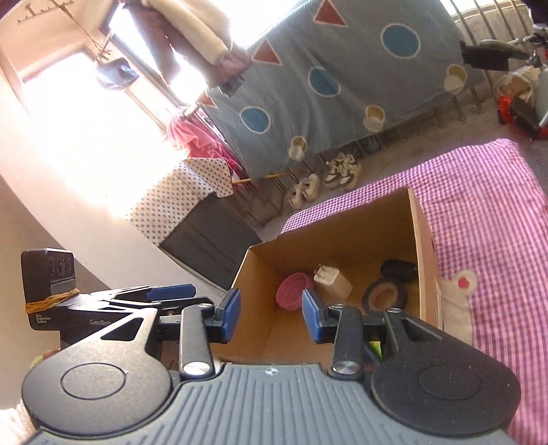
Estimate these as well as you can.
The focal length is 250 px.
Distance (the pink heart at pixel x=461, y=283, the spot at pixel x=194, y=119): 6 feet
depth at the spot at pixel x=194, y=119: 6 feet
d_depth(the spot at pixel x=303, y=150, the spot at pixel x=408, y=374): 5 feet
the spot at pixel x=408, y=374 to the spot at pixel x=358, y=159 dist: 5 feet
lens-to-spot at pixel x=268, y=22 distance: 4 feet
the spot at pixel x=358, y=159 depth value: 5 feet
